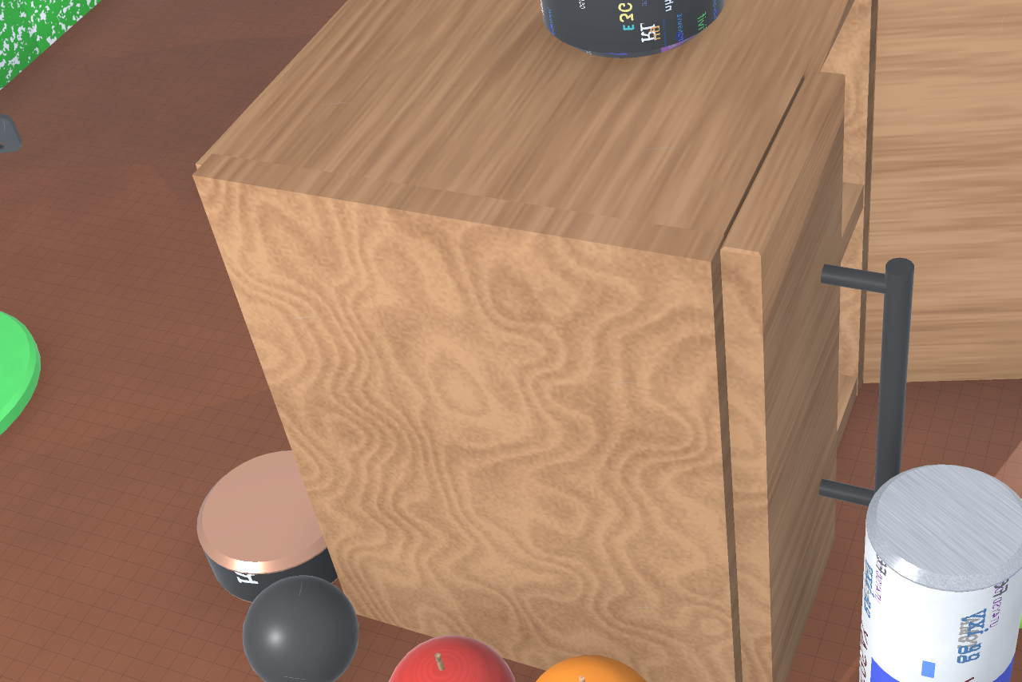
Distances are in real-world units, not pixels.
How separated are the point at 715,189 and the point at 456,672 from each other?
26.3 centimetres

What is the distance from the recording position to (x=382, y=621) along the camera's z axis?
728 millimetres

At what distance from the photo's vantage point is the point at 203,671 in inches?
28.43

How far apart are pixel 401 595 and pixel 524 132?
27.1 centimetres

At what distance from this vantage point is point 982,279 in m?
0.740

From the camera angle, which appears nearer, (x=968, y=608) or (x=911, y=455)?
(x=968, y=608)

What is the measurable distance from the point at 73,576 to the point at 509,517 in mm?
298

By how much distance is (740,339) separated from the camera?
1.626ft

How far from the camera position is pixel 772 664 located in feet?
2.052

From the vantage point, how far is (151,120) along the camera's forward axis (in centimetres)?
111.9

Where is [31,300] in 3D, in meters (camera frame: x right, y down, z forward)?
(-0.329, -0.028, 0.970)

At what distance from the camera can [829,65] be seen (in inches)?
25.98

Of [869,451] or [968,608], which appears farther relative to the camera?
[869,451]

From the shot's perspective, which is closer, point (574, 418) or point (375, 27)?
point (574, 418)

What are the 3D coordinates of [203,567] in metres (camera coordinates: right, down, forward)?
(-0.168, 0.124, 0.773)

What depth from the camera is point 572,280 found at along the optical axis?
0.498m

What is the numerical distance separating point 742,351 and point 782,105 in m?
0.097

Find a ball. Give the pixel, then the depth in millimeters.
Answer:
(300, 631), 668 millimeters
